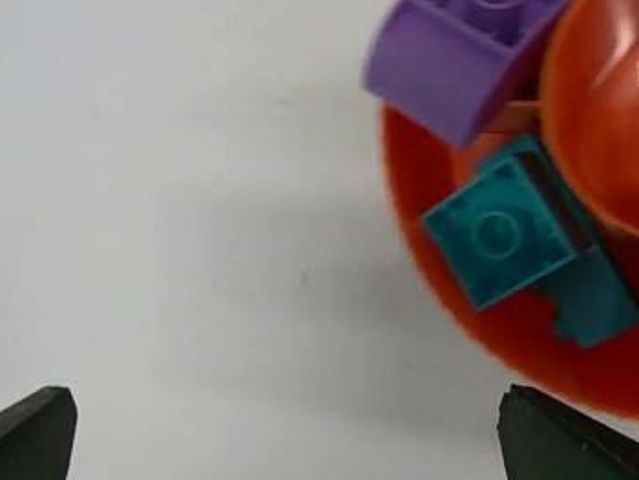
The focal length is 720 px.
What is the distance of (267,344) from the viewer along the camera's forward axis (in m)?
0.312

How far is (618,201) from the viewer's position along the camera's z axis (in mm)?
186

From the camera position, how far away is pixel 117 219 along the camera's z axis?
1.120 ft

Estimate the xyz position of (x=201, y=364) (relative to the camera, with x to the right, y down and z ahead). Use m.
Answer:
(-0.054, 0.057, 0.326)

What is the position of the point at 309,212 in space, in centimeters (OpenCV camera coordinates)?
(-0.4, -1.1, 30.2)

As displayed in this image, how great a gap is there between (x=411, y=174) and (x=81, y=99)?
206 mm

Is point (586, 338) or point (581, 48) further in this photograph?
point (586, 338)

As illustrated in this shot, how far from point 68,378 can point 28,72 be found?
15.5 cm

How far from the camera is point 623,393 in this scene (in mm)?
179

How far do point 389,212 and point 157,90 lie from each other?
4.84 inches

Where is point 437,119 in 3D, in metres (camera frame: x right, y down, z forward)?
(0.027, -0.028, 0.171)

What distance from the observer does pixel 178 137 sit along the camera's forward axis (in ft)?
1.069

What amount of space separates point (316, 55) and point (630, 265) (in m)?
0.155

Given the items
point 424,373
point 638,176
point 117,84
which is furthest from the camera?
point 117,84

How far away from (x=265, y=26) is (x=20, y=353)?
21.0 centimetres

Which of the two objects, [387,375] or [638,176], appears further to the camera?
[387,375]

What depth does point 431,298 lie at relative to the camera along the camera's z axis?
28.3 cm

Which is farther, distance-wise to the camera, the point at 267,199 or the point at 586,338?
the point at 267,199

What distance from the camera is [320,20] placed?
29.7cm

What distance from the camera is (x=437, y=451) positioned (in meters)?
0.284

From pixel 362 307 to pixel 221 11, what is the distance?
0.459 feet

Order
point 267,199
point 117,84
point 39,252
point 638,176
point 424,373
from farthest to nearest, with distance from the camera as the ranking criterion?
point 39,252
point 117,84
point 267,199
point 424,373
point 638,176

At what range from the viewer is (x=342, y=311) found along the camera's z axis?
0.298m
